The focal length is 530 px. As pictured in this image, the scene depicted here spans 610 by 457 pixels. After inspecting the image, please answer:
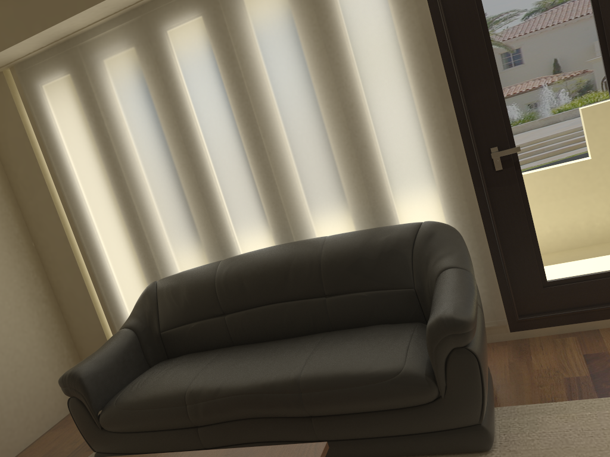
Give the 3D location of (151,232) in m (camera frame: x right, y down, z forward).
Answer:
(-1.10, 0.03, 3.76)

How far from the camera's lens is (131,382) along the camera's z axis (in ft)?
10.1

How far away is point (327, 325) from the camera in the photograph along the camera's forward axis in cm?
299

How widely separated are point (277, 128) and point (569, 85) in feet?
5.35

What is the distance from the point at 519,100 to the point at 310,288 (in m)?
1.54

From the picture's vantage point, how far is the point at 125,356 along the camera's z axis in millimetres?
3250

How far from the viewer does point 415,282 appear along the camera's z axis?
9.14 feet

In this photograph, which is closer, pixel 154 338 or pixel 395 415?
pixel 395 415

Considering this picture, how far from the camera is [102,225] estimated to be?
3.88m

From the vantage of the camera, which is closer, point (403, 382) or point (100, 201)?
point (403, 382)

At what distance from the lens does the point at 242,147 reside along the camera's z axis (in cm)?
337

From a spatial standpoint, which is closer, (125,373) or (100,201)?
(125,373)

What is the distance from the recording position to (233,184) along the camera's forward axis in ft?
11.3

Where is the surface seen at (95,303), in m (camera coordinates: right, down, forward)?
(-1.65, 0.59, 4.16)

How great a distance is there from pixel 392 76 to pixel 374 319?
53.4 inches

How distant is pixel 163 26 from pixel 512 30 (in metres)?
2.07

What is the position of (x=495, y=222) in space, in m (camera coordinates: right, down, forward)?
(1.09, -0.04, 3.03)

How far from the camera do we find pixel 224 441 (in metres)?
2.70

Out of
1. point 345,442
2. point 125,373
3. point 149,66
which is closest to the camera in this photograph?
point 345,442

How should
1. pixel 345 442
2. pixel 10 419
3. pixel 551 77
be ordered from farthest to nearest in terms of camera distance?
pixel 10 419
pixel 551 77
pixel 345 442

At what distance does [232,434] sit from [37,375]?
82.0 inches

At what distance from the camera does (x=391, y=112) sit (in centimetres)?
302

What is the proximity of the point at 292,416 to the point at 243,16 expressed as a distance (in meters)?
2.27
